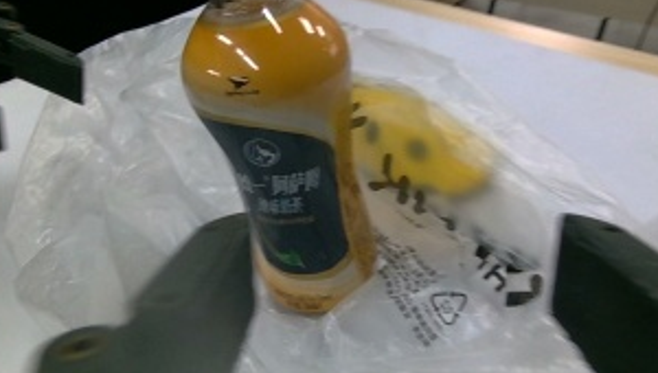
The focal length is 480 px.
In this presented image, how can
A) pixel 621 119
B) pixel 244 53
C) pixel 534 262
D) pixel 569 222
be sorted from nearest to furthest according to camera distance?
pixel 569 222
pixel 244 53
pixel 534 262
pixel 621 119

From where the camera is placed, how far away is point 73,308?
0.257 meters

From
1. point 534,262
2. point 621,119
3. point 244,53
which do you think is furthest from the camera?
point 621,119

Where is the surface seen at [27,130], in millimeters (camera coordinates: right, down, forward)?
(-252, -46, 418)

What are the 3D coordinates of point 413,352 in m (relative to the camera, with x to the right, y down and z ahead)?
(0.038, 0.074, 0.206)

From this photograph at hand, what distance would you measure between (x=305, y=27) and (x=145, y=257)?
0.183 m

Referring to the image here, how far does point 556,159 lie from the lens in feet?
0.915

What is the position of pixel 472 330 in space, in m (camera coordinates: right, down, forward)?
(0.065, 0.065, 0.209)

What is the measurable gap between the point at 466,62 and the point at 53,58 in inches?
11.62

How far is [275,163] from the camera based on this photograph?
17.0 cm

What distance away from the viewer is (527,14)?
4.913ft

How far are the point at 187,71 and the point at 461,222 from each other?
0.136 metres

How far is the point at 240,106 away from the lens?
155 millimetres

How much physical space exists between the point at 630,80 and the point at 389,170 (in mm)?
233

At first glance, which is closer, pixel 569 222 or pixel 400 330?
pixel 569 222

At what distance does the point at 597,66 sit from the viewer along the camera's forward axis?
36.0 cm

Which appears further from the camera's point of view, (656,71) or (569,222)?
(656,71)

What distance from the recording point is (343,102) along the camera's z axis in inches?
6.66

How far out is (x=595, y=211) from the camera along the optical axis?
9.76 inches

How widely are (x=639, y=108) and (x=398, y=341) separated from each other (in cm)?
24.2

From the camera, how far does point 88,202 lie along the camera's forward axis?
32.7 cm

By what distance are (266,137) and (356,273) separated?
0.284ft
